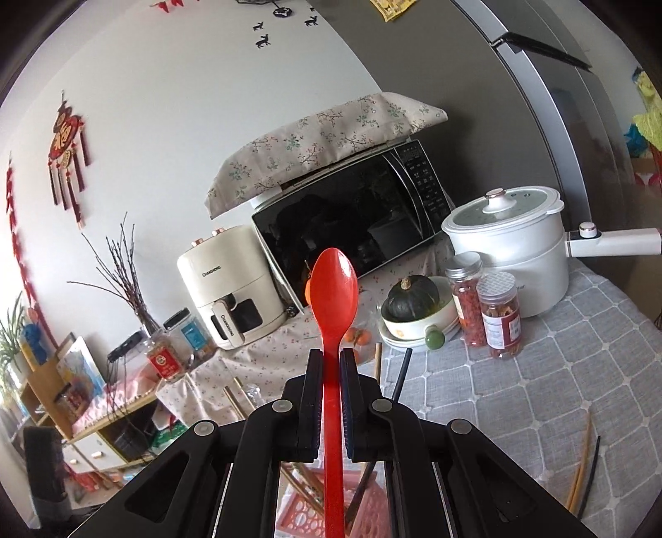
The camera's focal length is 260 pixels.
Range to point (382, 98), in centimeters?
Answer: Approximately 46.6 cm
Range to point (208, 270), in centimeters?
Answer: Approximately 56.1 cm
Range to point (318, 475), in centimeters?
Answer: Approximately 19.3 cm
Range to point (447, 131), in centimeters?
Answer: Approximately 59.9 cm
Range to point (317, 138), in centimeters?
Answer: Approximately 46.5 cm
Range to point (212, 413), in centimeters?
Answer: Approximately 60.3 cm
